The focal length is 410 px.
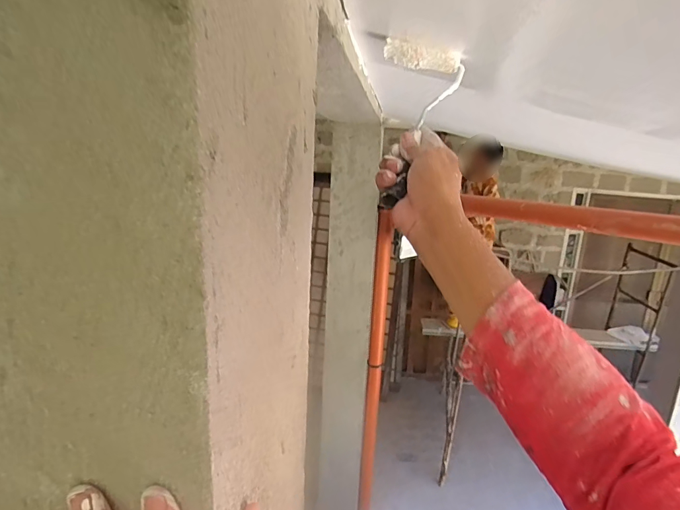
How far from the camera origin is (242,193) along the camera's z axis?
0.227 metres

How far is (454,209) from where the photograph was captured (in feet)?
1.236

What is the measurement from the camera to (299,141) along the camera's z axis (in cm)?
34.3

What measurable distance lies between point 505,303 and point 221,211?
256mm

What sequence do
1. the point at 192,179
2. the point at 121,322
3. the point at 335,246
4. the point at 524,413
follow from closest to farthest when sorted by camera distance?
1. the point at 192,179
2. the point at 121,322
3. the point at 524,413
4. the point at 335,246

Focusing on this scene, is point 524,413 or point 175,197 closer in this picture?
point 175,197

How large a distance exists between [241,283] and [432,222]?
0.679 feet

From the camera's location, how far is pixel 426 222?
1.258ft

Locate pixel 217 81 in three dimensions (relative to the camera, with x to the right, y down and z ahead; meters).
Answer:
(-0.054, -0.077, 0.186)

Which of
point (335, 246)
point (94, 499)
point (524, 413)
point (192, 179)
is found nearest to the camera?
point (192, 179)

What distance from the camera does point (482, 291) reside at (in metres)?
0.355

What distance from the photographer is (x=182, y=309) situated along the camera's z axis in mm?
194

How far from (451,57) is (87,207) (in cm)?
50.8

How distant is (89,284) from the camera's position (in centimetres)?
19.6

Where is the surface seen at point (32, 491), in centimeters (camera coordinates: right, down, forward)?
(-16.4, 12.7, 23.4)

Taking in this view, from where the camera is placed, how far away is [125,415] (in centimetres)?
21.3

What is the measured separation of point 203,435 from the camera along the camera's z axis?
209mm

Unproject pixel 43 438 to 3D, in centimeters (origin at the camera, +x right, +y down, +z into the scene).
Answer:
(-15.2, 9.5, 22.4)

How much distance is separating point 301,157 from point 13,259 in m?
0.209

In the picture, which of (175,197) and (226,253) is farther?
(226,253)

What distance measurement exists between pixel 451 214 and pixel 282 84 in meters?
0.187

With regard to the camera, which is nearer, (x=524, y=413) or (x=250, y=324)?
(x=250, y=324)

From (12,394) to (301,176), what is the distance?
24.0cm
